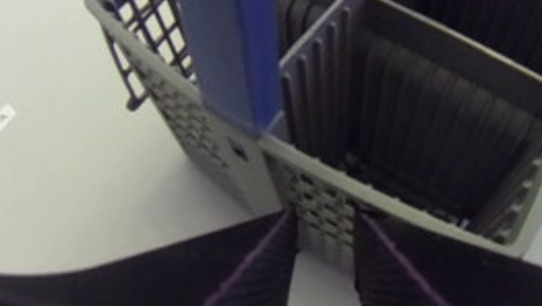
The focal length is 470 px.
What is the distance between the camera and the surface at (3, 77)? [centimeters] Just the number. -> 29.0
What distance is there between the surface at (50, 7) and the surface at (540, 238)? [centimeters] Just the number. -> 35.6
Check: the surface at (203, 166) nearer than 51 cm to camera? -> yep
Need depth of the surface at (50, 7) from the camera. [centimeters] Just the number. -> 31.7
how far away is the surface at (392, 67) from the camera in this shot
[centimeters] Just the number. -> 15.6
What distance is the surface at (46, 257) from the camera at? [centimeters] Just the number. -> 22.9
